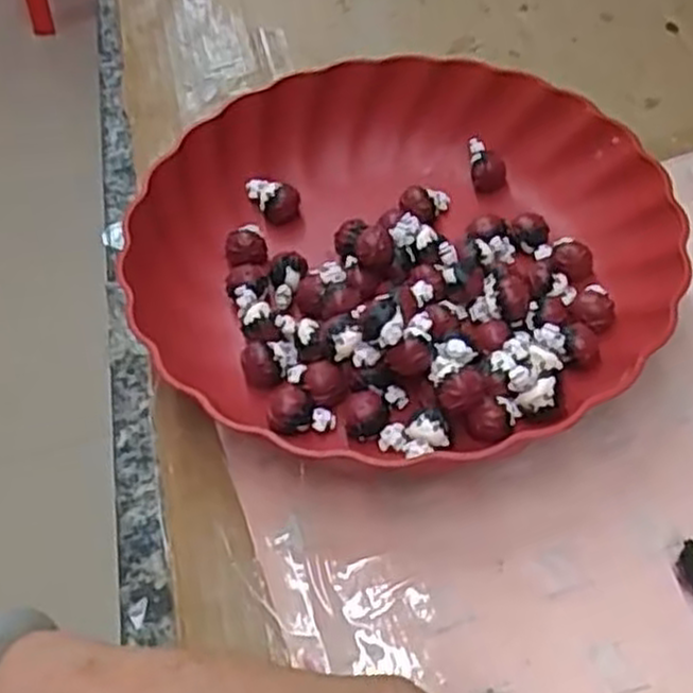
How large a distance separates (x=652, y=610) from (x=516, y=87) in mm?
275

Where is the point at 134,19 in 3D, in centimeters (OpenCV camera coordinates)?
(-14.9, -22.9, 59.5)

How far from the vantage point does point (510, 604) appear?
30.9 cm

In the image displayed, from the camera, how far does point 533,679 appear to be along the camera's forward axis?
292 millimetres

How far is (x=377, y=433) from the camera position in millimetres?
351

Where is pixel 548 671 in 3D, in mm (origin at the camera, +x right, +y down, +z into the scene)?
(72, 116, 293)

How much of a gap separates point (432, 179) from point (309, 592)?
0.24 metres

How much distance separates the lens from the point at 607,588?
0.31 meters

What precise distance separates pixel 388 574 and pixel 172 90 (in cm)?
34.2

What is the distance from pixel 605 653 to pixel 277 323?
0.632 feet

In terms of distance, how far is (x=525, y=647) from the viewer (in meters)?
0.30

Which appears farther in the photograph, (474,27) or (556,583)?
(474,27)

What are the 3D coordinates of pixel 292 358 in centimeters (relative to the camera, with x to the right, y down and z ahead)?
(-2.4, 0.5, 38.0)

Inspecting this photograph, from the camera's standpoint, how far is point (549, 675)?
0.29 metres

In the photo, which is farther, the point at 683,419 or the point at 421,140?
the point at 421,140

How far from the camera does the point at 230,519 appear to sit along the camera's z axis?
1.131ft

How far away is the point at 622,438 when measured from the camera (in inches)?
13.88

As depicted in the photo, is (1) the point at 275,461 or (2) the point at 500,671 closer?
(2) the point at 500,671

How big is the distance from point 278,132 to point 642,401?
0.23 m

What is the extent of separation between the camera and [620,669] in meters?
0.29

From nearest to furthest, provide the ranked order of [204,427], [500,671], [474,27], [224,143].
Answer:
[500,671]
[204,427]
[224,143]
[474,27]

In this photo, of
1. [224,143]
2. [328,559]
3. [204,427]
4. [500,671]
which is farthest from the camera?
[224,143]

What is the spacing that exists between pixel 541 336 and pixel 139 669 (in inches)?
8.40
